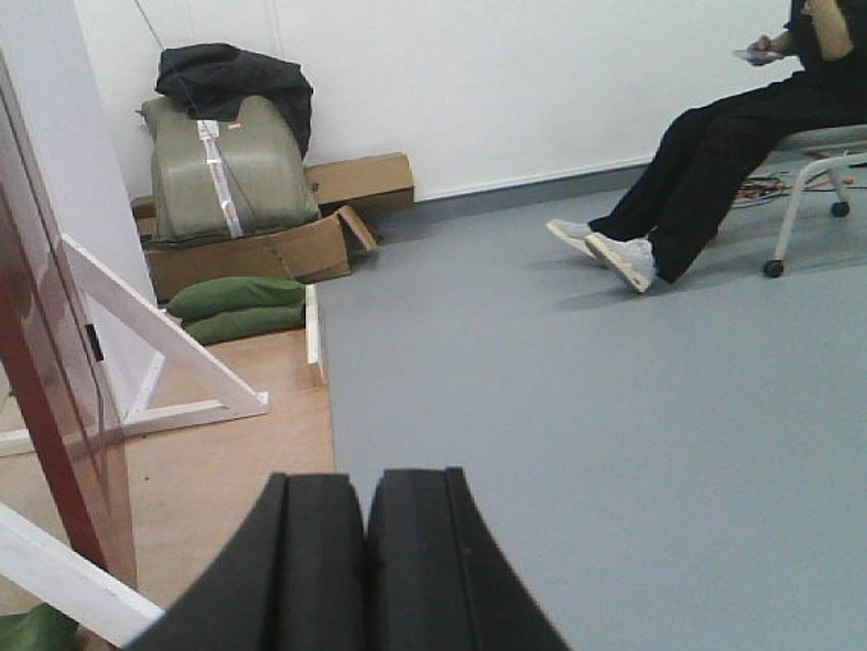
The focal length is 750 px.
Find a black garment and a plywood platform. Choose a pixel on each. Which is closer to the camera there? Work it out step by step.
Black garment: pixel (230, 69), depth ≈ 292.1 cm
Plywood platform: pixel (236, 458), depth ≈ 186.9 cm
Depths: 186.9 < 292.1
Answer: plywood platform
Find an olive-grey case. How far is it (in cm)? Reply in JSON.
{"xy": [225, 169], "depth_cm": 282.2}
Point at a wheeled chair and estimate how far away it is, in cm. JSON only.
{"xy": [814, 169], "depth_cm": 239.0}
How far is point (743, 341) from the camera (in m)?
2.051
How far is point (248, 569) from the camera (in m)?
0.095
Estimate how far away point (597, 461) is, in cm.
166.2
